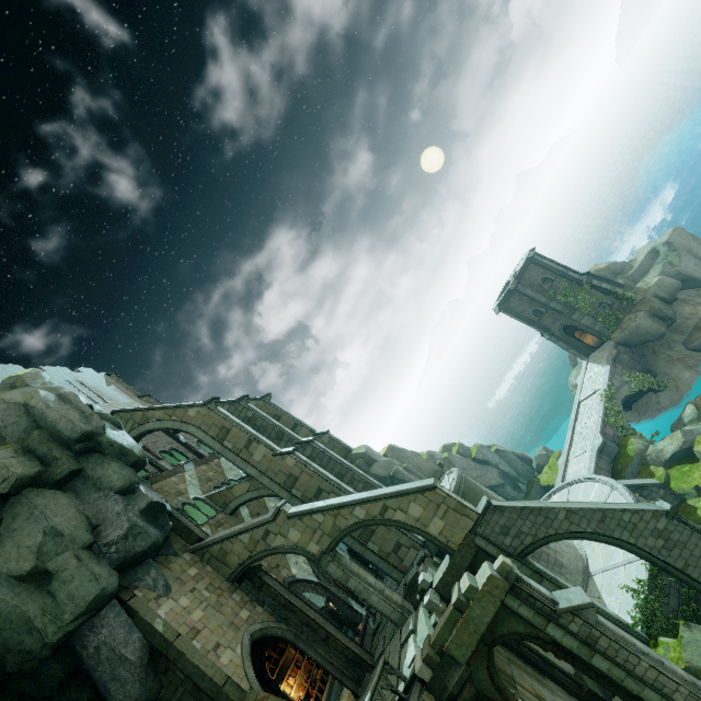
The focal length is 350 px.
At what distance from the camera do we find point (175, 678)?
13180 mm

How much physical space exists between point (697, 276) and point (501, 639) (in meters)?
34.5

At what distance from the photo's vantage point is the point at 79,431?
16078 mm

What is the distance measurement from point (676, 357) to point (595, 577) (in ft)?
66.1

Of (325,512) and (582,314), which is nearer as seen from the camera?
(325,512)

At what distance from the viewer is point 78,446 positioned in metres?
16.0

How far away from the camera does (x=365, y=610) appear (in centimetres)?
2045

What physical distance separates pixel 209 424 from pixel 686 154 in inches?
3630

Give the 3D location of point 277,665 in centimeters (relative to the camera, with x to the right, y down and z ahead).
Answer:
(-390, 1687, 1878)

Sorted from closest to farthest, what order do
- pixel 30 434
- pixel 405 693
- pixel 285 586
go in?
pixel 405 693 → pixel 30 434 → pixel 285 586

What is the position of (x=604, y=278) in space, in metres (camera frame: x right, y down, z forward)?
(24.94, -7.06, 34.47)

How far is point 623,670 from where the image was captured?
418 inches

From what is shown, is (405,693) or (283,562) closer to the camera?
(405,693)

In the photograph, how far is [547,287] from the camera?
109 ft

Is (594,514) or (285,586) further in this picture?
(285,586)

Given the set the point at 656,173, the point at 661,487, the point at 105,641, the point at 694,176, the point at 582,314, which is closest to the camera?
the point at 105,641

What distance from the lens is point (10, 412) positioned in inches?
650

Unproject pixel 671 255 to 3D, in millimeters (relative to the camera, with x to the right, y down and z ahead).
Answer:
(28719, -8464, 31312)

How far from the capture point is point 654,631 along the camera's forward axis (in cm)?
1413

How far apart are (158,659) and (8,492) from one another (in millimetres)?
8670

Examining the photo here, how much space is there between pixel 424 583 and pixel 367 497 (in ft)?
14.9

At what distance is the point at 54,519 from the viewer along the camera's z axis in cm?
1379

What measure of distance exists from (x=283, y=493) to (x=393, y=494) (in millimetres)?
8290
